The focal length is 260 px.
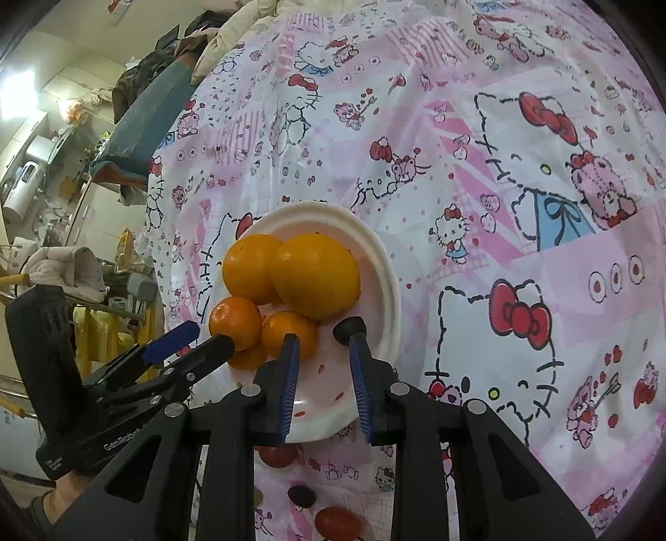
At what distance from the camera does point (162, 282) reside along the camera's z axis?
0.404 metres

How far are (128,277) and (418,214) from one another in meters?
2.237

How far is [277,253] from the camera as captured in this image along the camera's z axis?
176 millimetres

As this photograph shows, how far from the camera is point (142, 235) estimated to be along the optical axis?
1.615m

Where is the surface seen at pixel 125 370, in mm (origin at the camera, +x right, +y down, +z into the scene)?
(-159, 75, 150)

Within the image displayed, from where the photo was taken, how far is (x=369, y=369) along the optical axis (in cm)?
8.8

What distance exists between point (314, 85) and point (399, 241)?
0.243 m

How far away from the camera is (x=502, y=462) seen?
4.1 cm

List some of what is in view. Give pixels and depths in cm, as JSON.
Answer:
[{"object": "loose grape", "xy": [302, 495], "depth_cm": 15.8}]

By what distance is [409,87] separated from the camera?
18.7 cm

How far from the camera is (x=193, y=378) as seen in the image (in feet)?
0.426

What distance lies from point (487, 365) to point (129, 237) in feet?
7.536

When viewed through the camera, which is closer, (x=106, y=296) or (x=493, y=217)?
(x=493, y=217)

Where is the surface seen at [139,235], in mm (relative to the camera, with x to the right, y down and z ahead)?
(-1420, -322, 1596)

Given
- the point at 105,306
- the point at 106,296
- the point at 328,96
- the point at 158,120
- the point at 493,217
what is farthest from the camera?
the point at 106,296

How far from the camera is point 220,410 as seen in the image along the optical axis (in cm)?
6.6

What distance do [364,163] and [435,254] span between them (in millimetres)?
108

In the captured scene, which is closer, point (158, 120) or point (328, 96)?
point (328, 96)
